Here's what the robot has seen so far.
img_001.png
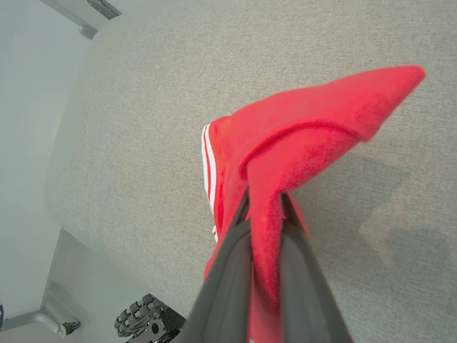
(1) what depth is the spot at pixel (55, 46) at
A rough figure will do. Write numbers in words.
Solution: eight hundred seventy-six millimetres
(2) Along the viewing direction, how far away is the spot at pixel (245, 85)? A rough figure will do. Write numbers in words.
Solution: two hundred ninety-five millimetres
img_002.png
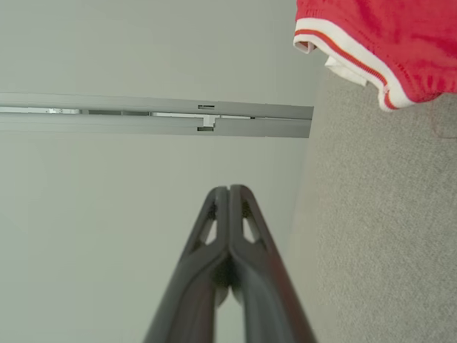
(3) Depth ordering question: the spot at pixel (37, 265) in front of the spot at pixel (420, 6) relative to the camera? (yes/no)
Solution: no
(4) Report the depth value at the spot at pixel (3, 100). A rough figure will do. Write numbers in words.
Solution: four hundred twenty-four millimetres
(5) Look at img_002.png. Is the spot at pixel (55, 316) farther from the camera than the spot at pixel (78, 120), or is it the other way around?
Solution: the spot at pixel (55, 316)
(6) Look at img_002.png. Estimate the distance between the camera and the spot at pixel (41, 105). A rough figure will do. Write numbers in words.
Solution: four hundred thirty-one millimetres
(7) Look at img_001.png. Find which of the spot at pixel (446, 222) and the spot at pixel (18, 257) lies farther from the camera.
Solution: the spot at pixel (18, 257)
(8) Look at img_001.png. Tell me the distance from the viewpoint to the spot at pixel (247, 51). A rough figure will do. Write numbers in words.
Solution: three hundred eight millimetres
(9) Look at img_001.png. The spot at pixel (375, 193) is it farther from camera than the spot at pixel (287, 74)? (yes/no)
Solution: no
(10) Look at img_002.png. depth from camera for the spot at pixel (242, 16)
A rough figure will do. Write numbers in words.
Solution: four hundred twenty-one millimetres
